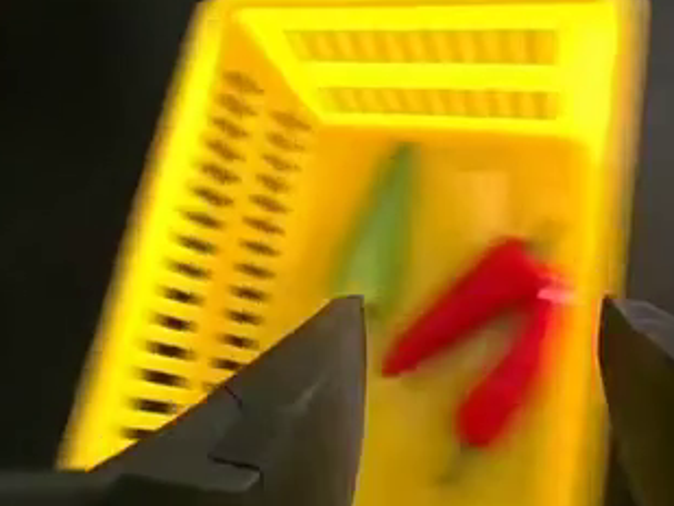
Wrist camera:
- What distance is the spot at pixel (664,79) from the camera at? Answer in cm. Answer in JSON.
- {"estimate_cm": 20.4}
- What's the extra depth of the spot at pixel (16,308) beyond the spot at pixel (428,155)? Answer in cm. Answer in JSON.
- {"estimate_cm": 5.6}
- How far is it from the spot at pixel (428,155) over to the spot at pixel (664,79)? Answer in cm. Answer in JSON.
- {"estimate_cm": 7.6}
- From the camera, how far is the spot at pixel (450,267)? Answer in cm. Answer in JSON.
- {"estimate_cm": 20.8}
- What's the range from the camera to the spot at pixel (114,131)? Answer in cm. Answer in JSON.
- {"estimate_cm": 28.2}
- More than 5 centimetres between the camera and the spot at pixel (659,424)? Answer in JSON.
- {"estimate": true}
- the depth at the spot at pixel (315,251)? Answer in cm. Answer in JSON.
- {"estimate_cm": 22.5}
